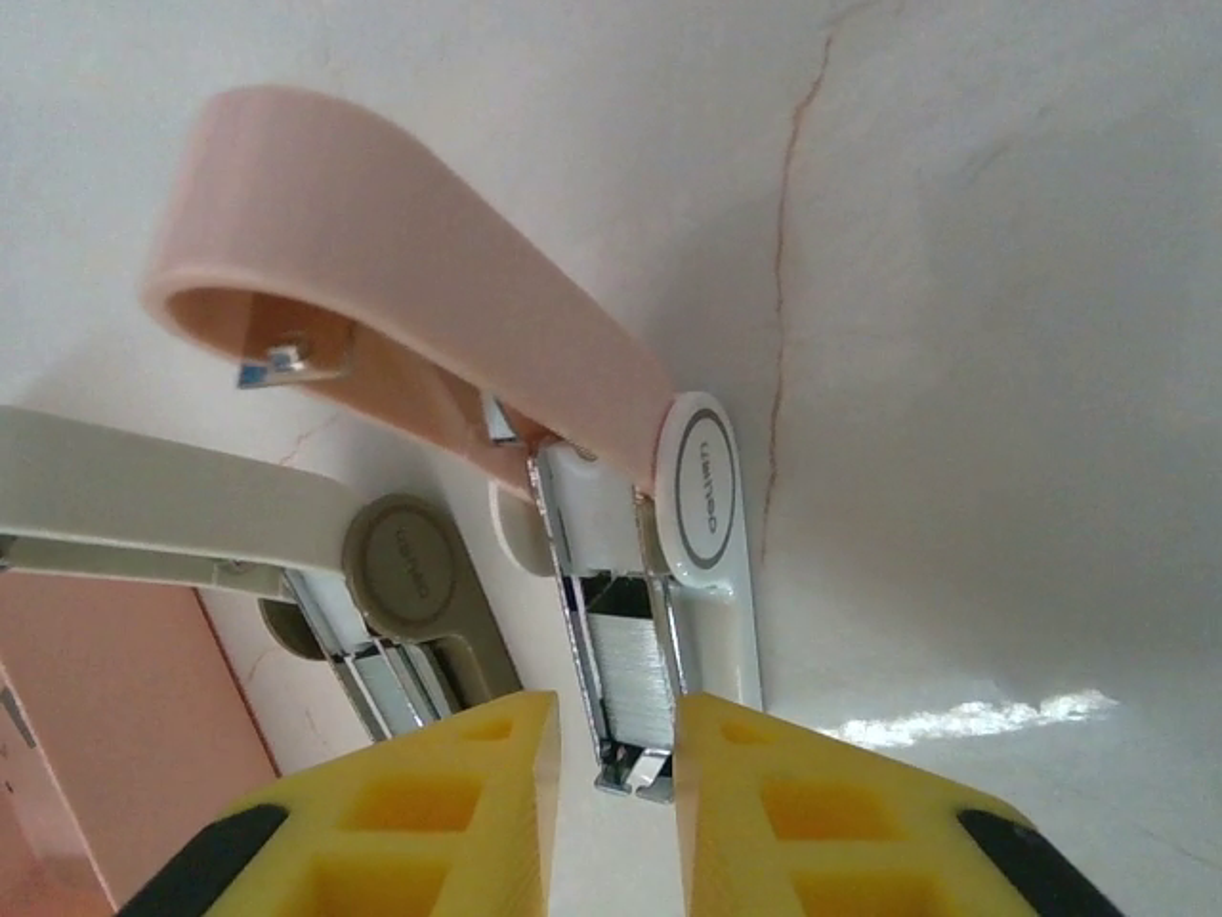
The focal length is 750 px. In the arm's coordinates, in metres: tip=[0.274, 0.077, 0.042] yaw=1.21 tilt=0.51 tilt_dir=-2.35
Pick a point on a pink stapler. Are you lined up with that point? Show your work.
Pink stapler: pixel (478, 363)
Going straight down, the gripper lands at: (660, 676)
Error right in the picture: about 0.000 m
Error up in the picture: about 0.049 m
Picture right, in the arm's axes = (cos(yaw), sin(yaw)) = (cos(1.21), sin(1.21)) = (0.353, 0.936)
Picture up, in the arm's axes = (-sin(yaw), cos(yaw)) = (-0.936, 0.353)
Move = error right * picture right + error up * picture up = 0.000 * (0.353, 0.936) + 0.049 * (-0.936, 0.353) = (-0.046, 0.017) m
New position = tip + move = (0.274, 0.077) + (-0.046, 0.017) = (0.228, 0.094) m
Length of the move = sqrt((-0.046)^2 + 0.017^2) = 0.049 m
Lined up (within 0.02 m)? 0.049 >= 0.02, so no
